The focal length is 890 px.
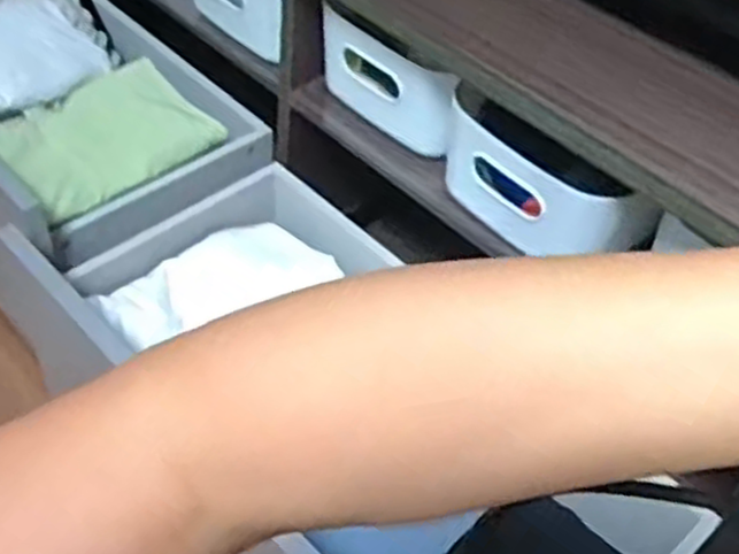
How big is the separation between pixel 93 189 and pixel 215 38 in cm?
28.0

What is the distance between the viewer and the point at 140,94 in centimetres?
104.5

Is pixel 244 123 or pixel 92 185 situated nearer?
pixel 92 185

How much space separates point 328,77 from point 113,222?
29.2 cm

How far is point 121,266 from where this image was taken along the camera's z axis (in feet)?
3.10

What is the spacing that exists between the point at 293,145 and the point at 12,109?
1.090 ft

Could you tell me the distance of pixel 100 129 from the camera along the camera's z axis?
100.4 cm

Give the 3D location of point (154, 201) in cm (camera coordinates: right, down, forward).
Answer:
(-24.6, -8.6, 101.8)

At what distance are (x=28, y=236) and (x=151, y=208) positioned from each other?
174mm

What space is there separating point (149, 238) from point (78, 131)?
0.516ft

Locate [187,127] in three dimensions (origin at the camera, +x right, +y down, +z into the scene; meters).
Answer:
(-0.216, -0.179, 1.058)

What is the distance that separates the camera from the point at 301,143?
3.609 ft

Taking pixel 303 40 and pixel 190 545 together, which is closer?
pixel 190 545

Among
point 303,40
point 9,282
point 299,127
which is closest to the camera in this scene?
point 303,40

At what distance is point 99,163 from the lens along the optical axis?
3.262ft

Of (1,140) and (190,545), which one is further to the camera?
(1,140)

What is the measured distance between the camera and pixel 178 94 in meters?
1.09

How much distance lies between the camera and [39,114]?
1.03 meters

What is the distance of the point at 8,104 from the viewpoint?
1029 mm

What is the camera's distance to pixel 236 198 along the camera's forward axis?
3.396 feet

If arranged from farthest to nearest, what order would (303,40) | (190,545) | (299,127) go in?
1. (299,127)
2. (303,40)
3. (190,545)

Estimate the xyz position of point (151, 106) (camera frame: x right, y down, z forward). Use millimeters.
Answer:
(-255, -200, 1039)

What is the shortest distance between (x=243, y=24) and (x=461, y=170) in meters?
0.39
